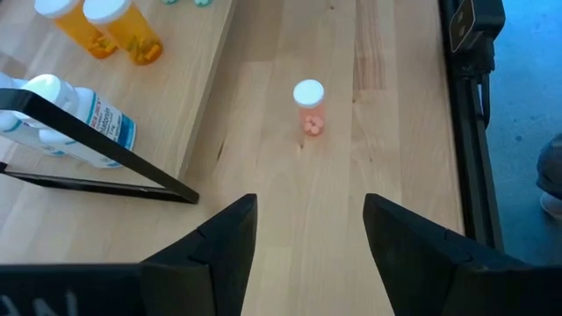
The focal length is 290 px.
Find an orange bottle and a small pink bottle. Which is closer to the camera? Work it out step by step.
Orange bottle: pixel (63, 17), depth ≈ 27.9 cm
Small pink bottle: pixel (307, 92), depth ≈ 24.6 cm
Compare the depths: 24.6 < 27.9
Closer: small pink bottle
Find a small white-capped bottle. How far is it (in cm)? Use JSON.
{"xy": [76, 100], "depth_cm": 21.5}
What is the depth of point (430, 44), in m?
0.321
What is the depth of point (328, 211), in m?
0.265
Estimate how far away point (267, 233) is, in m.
0.267
